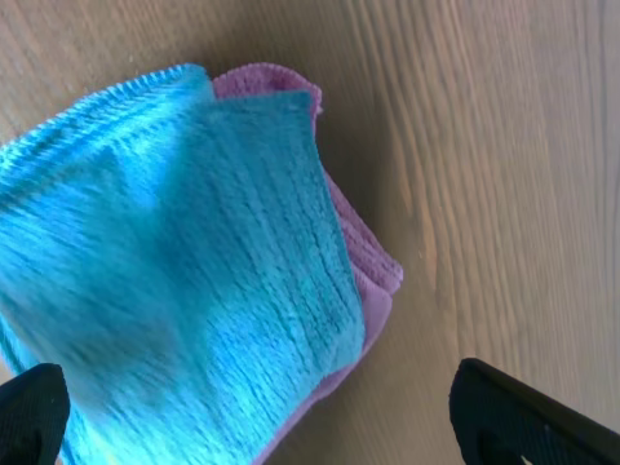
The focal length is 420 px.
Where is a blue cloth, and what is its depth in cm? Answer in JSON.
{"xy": [137, 231], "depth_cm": 13.8}
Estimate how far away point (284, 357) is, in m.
0.165
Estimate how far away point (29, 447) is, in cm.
8.4
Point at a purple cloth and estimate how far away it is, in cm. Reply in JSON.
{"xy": [261, 78], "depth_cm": 16.1}
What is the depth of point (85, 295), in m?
0.135
